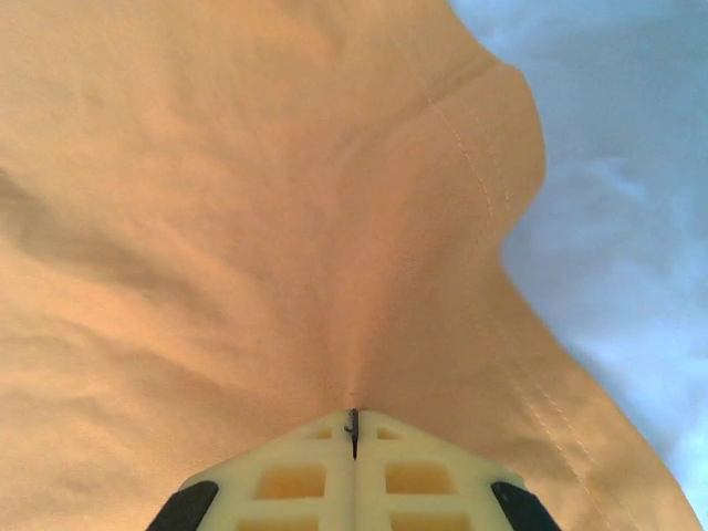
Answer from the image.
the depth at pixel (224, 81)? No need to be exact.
0.15 metres.
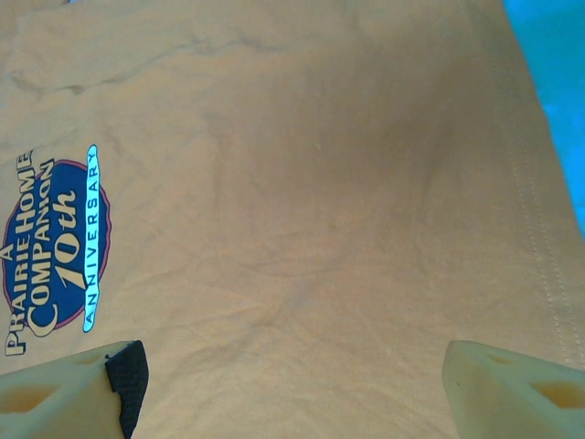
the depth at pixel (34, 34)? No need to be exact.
0.41 metres.
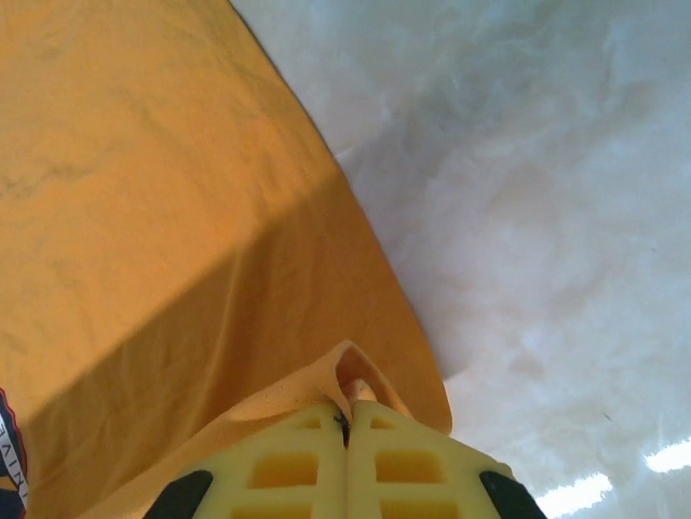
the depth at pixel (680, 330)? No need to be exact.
0.16 metres.
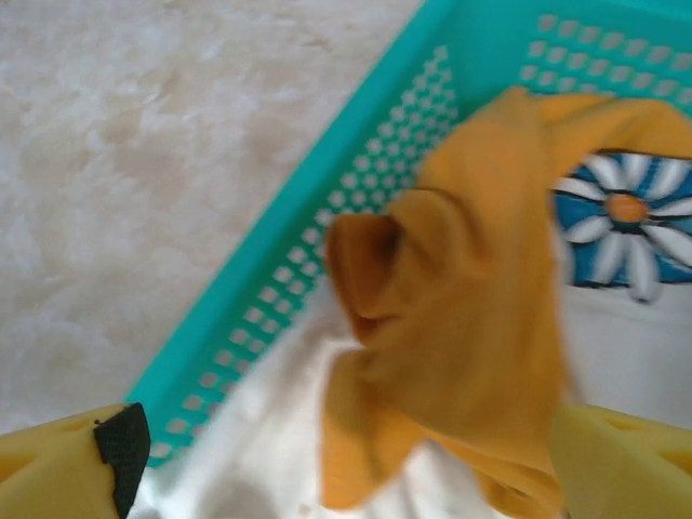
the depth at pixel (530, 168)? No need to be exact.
0.18 metres.
